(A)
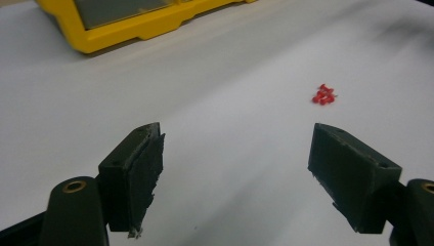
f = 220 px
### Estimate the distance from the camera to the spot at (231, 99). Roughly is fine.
23cm

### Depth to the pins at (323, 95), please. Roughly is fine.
24cm

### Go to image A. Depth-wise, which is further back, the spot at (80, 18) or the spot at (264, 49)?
the spot at (264, 49)

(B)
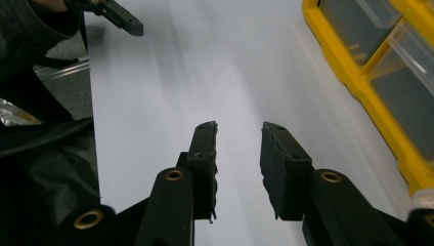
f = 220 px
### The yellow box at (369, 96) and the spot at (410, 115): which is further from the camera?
the yellow box at (369, 96)

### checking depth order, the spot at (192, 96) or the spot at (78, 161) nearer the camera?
the spot at (192, 96)

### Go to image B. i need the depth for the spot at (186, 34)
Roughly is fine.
35cm

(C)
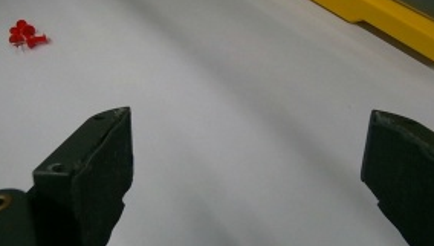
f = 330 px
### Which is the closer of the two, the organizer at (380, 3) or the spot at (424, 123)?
the spot at (424, 123)

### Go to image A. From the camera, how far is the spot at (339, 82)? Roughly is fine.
26cm

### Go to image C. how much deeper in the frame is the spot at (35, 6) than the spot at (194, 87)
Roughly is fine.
5cm

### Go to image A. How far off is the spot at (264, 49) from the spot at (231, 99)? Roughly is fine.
10cm

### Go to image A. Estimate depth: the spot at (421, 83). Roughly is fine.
28cm

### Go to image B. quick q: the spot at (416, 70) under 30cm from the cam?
yes

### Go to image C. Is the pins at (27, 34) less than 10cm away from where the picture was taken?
no

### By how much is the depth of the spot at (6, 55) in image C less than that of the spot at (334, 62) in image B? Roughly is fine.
5cm

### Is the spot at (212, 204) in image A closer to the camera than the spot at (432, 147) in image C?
no

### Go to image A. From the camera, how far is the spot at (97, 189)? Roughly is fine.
6cm

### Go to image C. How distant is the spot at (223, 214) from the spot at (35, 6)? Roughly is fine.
23cm

